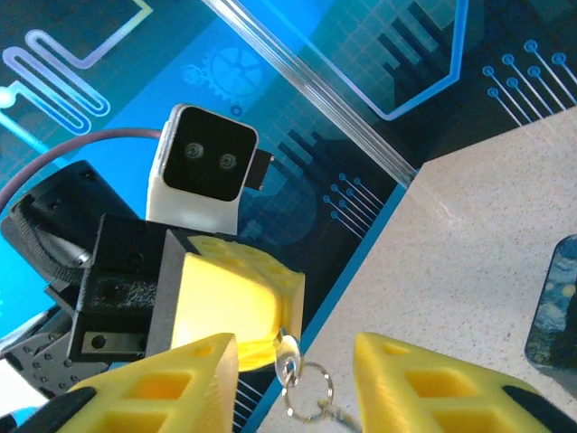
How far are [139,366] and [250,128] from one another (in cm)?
13.7

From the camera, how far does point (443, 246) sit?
22.89 inches

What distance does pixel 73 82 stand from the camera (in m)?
0.705

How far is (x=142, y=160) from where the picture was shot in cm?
71.5

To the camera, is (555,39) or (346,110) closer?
(555,39)

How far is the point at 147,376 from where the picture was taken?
0.235ft

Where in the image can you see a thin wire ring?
(309, 393)

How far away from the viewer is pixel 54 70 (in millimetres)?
696

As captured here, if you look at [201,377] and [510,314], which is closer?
[201,377]

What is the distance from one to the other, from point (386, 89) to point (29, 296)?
2.674ft

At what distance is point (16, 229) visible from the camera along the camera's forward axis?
215 millimetres

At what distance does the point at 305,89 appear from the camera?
86.3 centimetres

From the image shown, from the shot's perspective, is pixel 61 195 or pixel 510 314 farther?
pixel 510 314

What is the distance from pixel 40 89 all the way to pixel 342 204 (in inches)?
26.78

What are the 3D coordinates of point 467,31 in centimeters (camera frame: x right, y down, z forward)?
(28.7, -29.8, 56.5)

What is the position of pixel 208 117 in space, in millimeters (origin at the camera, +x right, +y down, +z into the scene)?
(-40, -49, 176)

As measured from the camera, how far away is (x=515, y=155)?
58.8 centimetres

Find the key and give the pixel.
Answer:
(288, 362)

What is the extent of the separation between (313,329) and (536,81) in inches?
24.25
